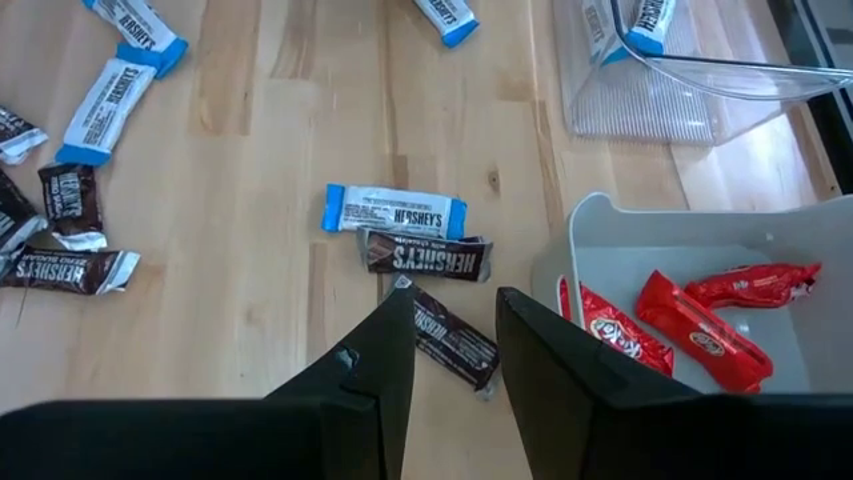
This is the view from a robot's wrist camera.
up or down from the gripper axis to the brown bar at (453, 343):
down
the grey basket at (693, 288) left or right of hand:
right
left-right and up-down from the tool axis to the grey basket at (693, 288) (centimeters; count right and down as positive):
(16.1, 7.1)
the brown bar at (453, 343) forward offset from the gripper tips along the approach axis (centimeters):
12.7
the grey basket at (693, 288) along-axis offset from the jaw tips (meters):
0.150
